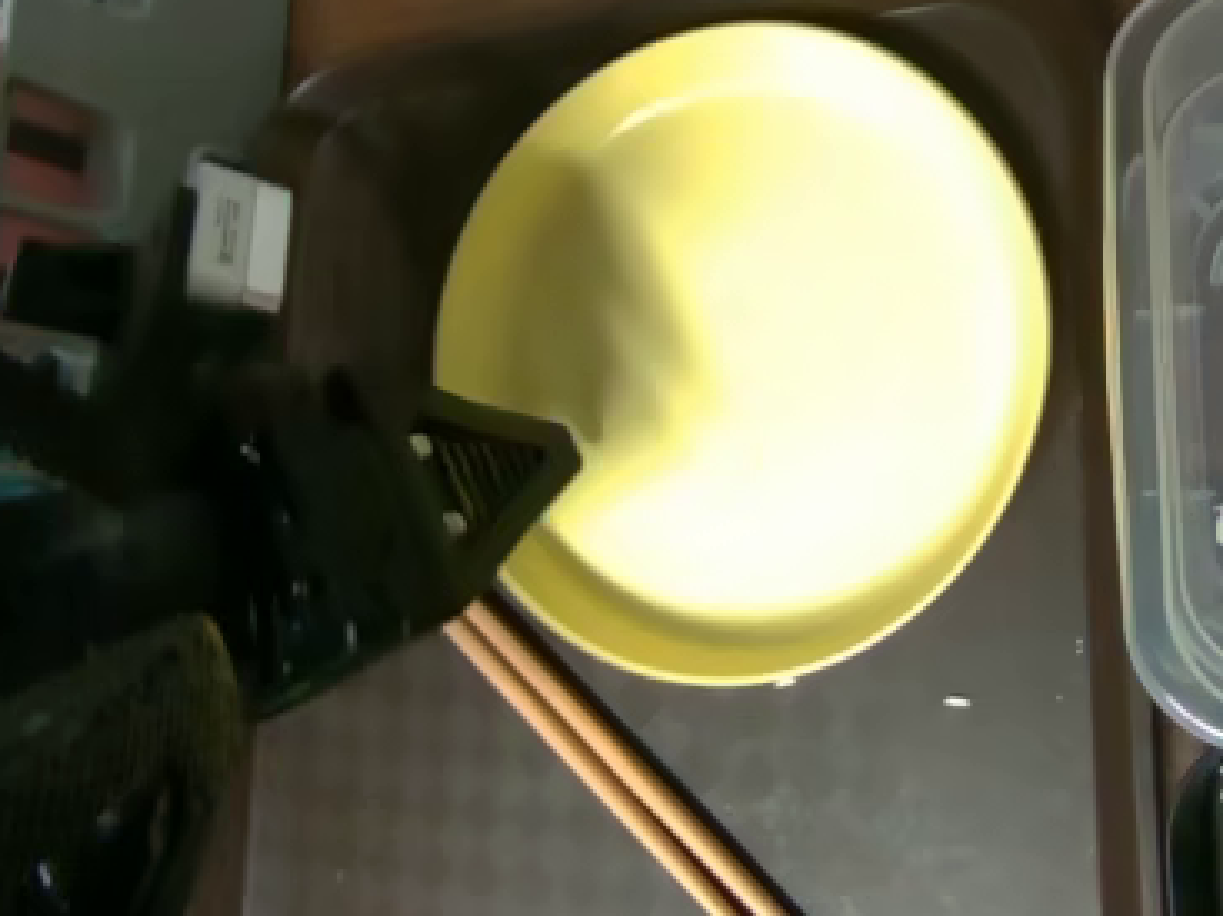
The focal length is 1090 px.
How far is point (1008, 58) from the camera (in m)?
0.305
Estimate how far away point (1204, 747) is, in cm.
25.7
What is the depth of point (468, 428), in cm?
27.6
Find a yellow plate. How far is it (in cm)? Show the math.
Pixel: (744, 284)
Edges: (650, 48), (851, 652)
Span in the image = sqrt((851 - 650)**2 + (652 - 48)**2) = 637 px
Actual span ~ 18.5 cm
Depth = focal length * actual span / span in the image = 1090 * 18.5 / 637 = 31.7 cm
